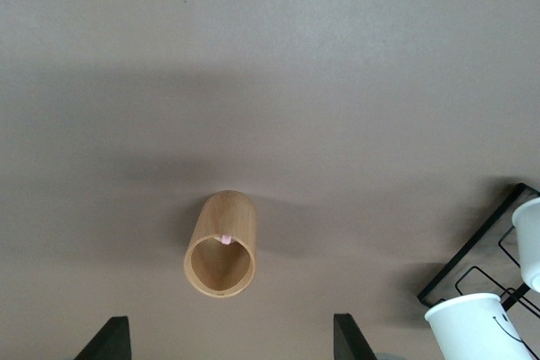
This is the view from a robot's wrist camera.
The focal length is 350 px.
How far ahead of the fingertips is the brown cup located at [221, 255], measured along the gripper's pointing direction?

About 29.6 cm along the axis.

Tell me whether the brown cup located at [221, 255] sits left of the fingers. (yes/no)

yes

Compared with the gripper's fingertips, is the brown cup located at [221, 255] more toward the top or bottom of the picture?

The brown cup located at [221, 255] is nearer the top of the picture than the gripper's fingertips.

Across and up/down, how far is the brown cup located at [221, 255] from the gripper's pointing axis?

It's 3.3 cm left and 5.7 cm down in the gripper's frame.

